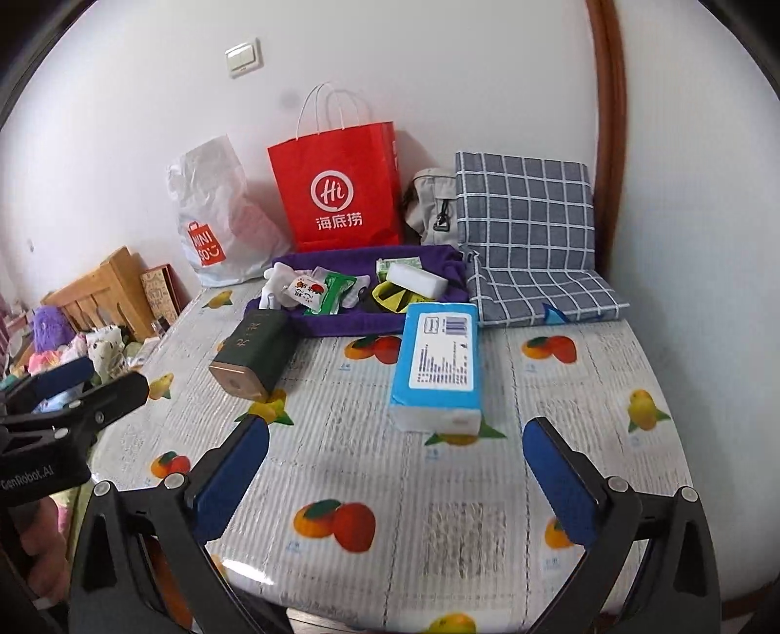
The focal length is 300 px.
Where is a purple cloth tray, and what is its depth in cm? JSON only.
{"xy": [442, 260], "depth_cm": 50.3}
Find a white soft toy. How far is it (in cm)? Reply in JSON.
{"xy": [280, 276], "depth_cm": 47.1}
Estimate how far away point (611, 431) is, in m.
0.27
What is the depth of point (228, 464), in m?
0.08
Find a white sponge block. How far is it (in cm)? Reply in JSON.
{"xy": [404, 276], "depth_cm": 43.3}
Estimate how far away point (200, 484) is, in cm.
6.3
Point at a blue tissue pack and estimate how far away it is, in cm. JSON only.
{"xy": [434, 392], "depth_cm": 28.7}
